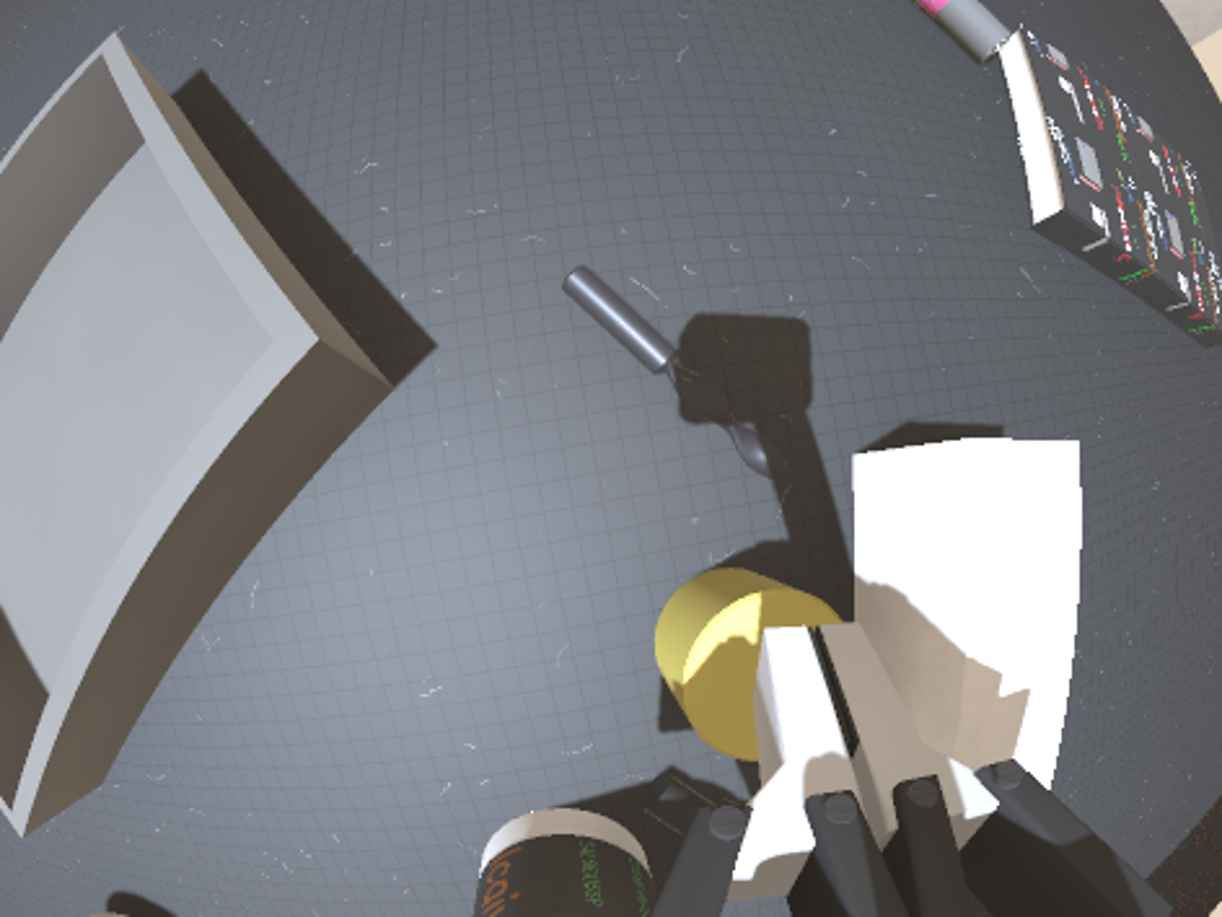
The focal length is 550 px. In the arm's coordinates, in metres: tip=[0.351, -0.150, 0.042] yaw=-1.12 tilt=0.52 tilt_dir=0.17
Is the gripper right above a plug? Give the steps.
Plug: pixel (671, 801)
Going straight down, the gripper lands at: (771, 641)
Offset right in the image ≈ -0.018 m
Offset up in the image ≈ -0.059 m
Image right, in the arm's axes = (cos(yaw), sin(yaw)) = (cos(-1.12), sin(-1.12)) = (0.436, -0.900)
Image up, in the arm's axes = (-sin(yaw), cos(yaw)) = (0.900, 0.436)
Move = offset right · image right + offset up · image up = -0.018 · (0.436, -0.900) + (-0.059) · (0.900, 0.436) = (-0.061, -0.010) m
Target = tip + move = (0.351, -0.150) + (-0.061, -0.010) = (0.290, -0.160) m
Length of the move = √((-0.061)² + (-0.010)²) = 0.062 m
Lined up (within 0.02 m)? 0.062 ≥ 0.02, so no
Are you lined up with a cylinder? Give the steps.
Cylinder: pixel (726, 648)
Going straight down, the gripper lands at: (771, 641)
Offset right in the image ≈ -0.011 m
Offset up in the image ≈ -0.001 m
Image right, in the arm's axes = (cos(yaw), sin(yaw)) = (cos(-1.12), sin(-1.12)) = (0.436, -0.900)
Image up, in the arm's axes = (-sin(yaw), cos(yaw)) = (0.900, 0.436)
Move = offset right · image right + offset up · image up = -0.011 · (0.436, -0.900) + (-0.001) · (0.900, 0.436) = (-0.006, 0.009) m
Target = tip + move = (0.351, -0.150) + (-0.006, 0.009) = (0.345, -0.141) m
Length of the move = √((-0.006)² + 0.009²) = 0.011 m
Lined up (within 0.02 m)? 0.011 < 0.02, so yes
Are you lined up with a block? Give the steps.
Block: pixel (972, 591)
Going straight down, the gripper lands at: (771, 641)
Offset right in the image ≈ 0.046 m
Offset up in the image ≈ 0.010 m
Image right, in the arm's axes = (cos(yaw), sin(yaw)) = (cos(-1.12), sin(-1.12)) = (0.436, -0.900)
Image up, in the arm's axes = (-sin(yaw), cos(yaw)) = (0.900, 0.436)
Move = offset right · image right + offset up · image up = 0.046 · (0.436, -0.900) + 0.010 · (0.900, 0.436) = (0.029, -0.037) m
Target = tip + move = (0.351, -0.150) + (0.029, -0.037) = (0.380, -0.187) m
Length of the move = √(0.029² + (-0.037)²) = 0.047 m
Lined up (within 0.02 m)? 0.047 ≥ 0.02, so no
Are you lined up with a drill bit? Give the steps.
Drill bit: pixel (658, 356)
Going straight down, the gripper lands at: (771, 641)
Offset right in the image ≈ -0.021 m
Offset up in the image ≈ 0.072 m
Image right, in the arm's axes = (cos(yaw), sin(yaw)) = (cos(-1.12), sin(-1.12)) = (0.436, -0.900)
Image up, in the arm's axes = (-sin(yaw), cos(yaw)) = (0.900, 0.436)
Move = offset right · image right + offset up · image up = -0.021 · (0.436, -0.900) + 0.072 · (0.900, 0.436) = (0.056, 0.050) m
Target = tip + move = (0.351, -0.150) + (0.056, 0.050) = (0.407, -0.100) m
Length of the move = √(0.056² + 0.050²) = 0.075 m
Lined up (within 0.02 m)? 0.075 ≥ 0.02, so no
